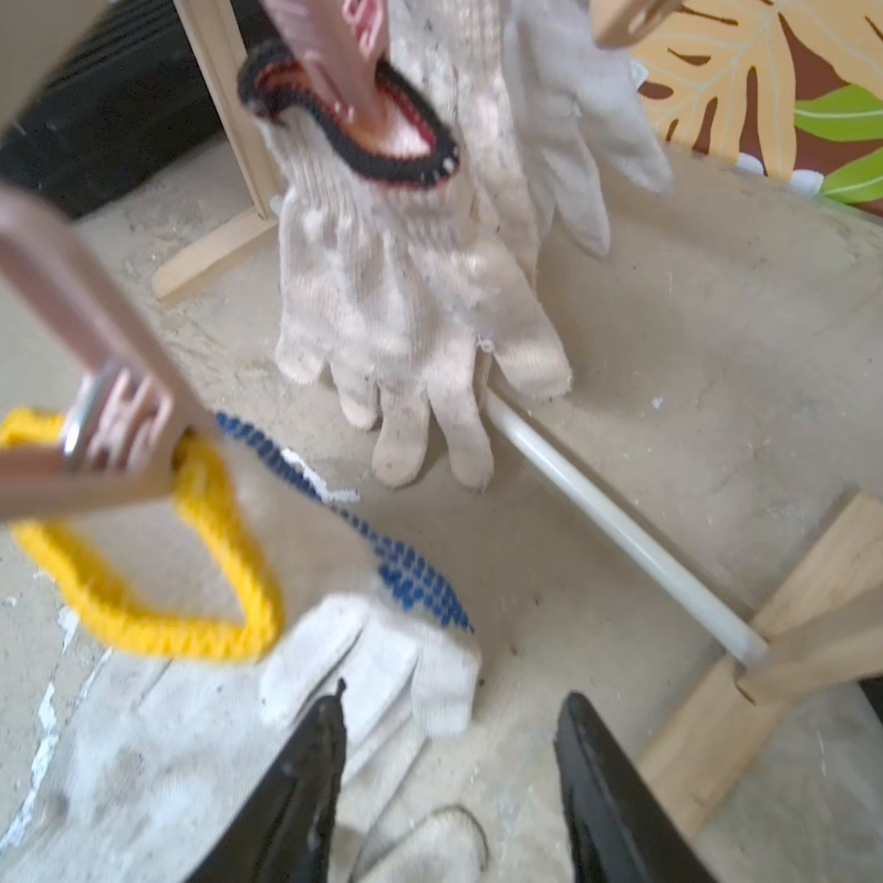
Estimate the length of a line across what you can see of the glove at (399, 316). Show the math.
True span ≈ 20.6 cm
Edge pixels: (258, 50), (487, 480)
Span in pixels = √((487 − 258)² + (480 − 50)²) = 487 px
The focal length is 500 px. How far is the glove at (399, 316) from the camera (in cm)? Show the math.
Distance = focal length × true span / span in pixels = 500 × 20.6 / 487 = 21.1 cm
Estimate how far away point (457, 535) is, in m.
0.275
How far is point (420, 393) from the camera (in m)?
0.266
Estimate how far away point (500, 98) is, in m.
0.177
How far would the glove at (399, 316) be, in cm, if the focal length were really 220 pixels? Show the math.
Distance = focal length × true span / span in pixels = 220 × 20.6 / 487 = 9.3 cm
